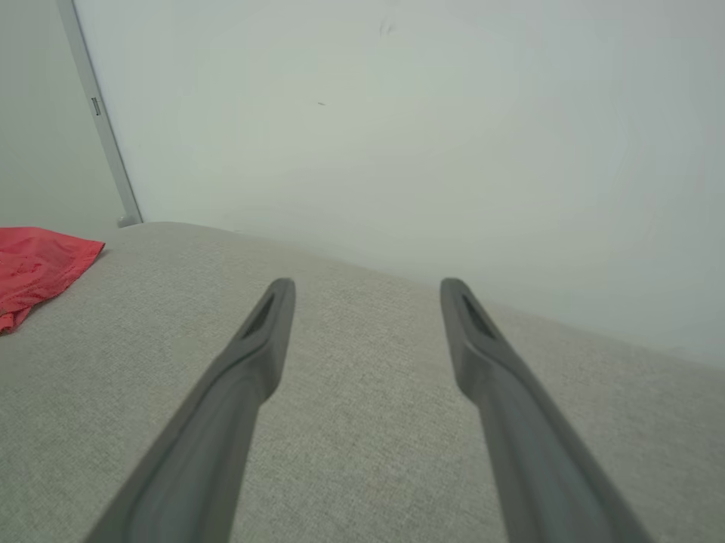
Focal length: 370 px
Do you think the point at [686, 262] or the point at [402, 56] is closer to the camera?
the point at [686, 262]
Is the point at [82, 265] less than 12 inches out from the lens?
nope
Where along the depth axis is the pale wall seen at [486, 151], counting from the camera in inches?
around 17.7 inches
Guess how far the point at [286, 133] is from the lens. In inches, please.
around 23.4 inches
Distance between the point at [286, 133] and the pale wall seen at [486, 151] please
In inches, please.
around 12.6 inches
